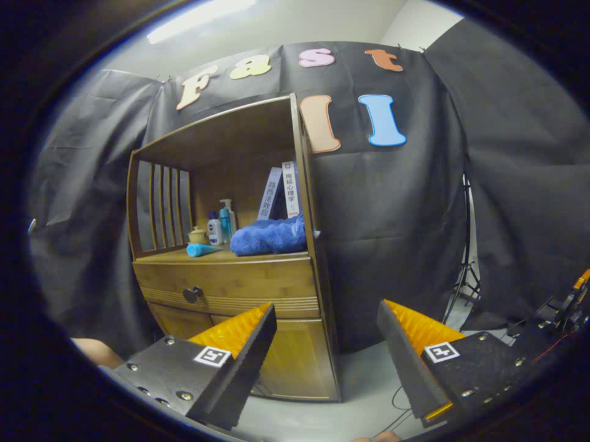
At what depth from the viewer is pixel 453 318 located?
2.405 ft

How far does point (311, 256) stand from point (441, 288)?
2.622 feet

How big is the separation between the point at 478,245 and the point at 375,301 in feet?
1.884

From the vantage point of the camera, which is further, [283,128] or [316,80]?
[316,80]

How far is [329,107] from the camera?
28.08 inches

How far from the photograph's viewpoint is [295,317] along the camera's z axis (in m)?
0.366

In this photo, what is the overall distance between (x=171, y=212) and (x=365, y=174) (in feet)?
2.489

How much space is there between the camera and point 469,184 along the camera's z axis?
0.643 metres

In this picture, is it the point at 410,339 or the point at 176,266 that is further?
the point at 176,266

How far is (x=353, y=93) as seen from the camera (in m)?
0.692

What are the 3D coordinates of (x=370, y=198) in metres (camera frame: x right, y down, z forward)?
(0.276, -0.097, 0.699)

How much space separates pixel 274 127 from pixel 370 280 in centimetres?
70.3

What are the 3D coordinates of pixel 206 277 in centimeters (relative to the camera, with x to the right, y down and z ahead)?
(-19.8, 13.5, 39.4)

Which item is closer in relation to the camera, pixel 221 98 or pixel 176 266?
pixel 176 266

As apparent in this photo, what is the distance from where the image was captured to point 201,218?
822mm

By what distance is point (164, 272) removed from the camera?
0.420 m

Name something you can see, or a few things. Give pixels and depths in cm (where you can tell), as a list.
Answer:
- blue towel (269, 236): 37.4 cm
- countertop (219, 256)
- small jar (197, 235): 71.0 cm
- wooden cabinet (298, 362): 38.0 cm
- dark round knob (193, 294): 36.5 cm

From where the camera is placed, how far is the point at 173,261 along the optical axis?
1.412 feet
